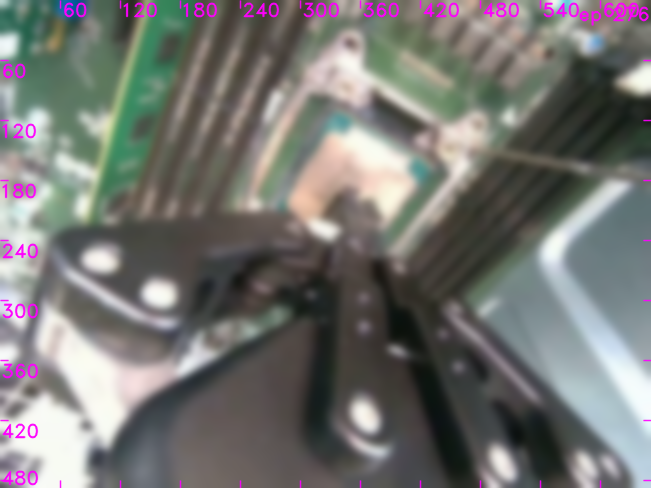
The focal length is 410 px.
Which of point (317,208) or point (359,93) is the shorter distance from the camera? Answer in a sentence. Looking at point (317,208) and point (359,93), what sits nearer the lens is point (359,93).
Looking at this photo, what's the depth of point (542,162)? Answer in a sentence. The distance from the camera to point (542,162) is 12.2 centimeters.
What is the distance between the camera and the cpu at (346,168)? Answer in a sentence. In this image, the depth of the cpu at (346,168) is roughly 15.8 centimeters.
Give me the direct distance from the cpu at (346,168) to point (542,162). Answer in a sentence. As the crow flies, the cpu at (346,168) to point (542,162) is 6.8 centimeters.
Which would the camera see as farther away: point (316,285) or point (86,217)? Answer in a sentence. From the camera's viewpoint, the farther of point (316,285) and point (86,217) is point (86,217).
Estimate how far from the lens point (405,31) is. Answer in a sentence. From the lens, point (405,31) is about 13.6 centimeters away.
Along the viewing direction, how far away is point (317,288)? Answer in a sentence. The image puts point (317,288) at a depth of 11.2 centimeters.
